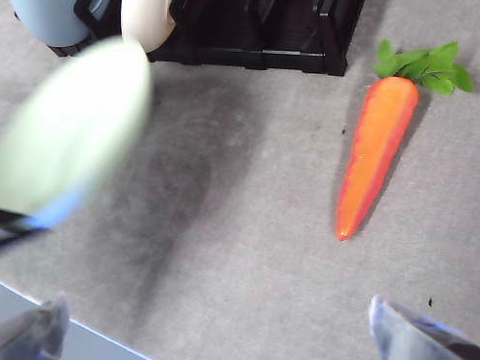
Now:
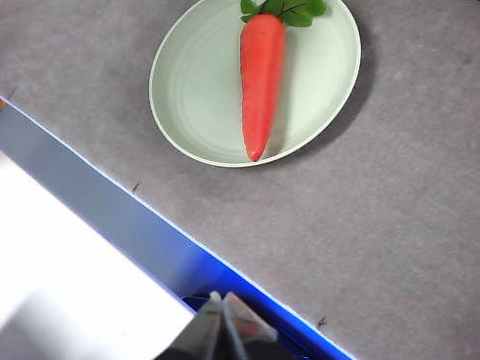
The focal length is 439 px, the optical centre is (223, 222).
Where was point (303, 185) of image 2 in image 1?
[206, 270]
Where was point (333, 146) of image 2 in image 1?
[224, 228]
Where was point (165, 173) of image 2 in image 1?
[86, 287]
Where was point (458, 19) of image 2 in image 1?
[302, 93]
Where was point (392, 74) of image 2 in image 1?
[259, 153]
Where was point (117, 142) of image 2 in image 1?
[41, 268]
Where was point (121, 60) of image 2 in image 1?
hidden
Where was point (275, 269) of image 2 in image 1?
[195, 357]
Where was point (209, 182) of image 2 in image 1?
[125, 287]
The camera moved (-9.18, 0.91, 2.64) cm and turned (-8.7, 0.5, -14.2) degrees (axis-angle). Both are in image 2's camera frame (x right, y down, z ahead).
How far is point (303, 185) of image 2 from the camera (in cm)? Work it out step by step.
Match in image 1: (206, 270)
Lens distortion: small
Corrected for the turn = (206, 270) rotated by (8.7, -0.5, 14.2) degrees = (199, 198)
Parallax in x = 199 - 303 = -104 px
Pixels from centre = 199 - 223 = -24 px
Depth = (focal length · move right - pixels from centre · move ahead) / parallax = (439 · (-9.18) - (-24) · 2.64) / (-104) = (-4030.02 - (-63.36)) / (-104) = -3966.66 / (-104) = 38.1 cm
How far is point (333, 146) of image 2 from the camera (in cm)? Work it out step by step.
Match in image 1: (224, 228)
Lens distortion: small
Corrected for the turn = (224, 228) rotated by (8.7, -0.5, 14.2) degrees = (227, 161)
Parallax in x = 227 - 333 = -106 px
Pixels from centre = 227 - 223 = 4 px
Depth = (focal length · move right - pixels from centre · move ahead) / parallax = (439 · (-9.18) - 4 · 2.64) / (-106) = (-4030.02 - 10.56) / (-106) = -4040.58 / (-106) = 38.1 cm
